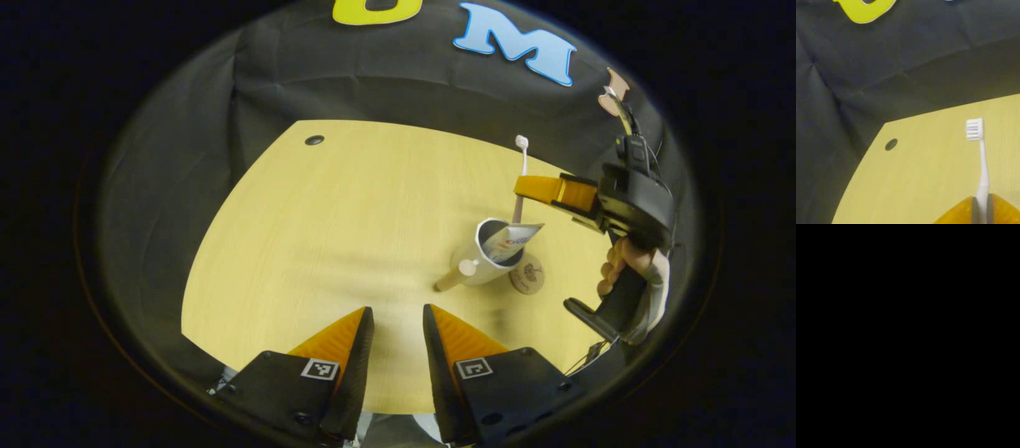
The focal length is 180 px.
distance the toothbrush at (x=984, y=181) to the spot at pixel (x=953, y=44) (inches) = 18.5
the toothbrush at (x=984, y=181) range from camera (inches) = 5.1
deeper of the spot at pixel (x=856, y=36) and the spot at pixel (x=953, y=44) = spot at pixel (x=856, y=36)
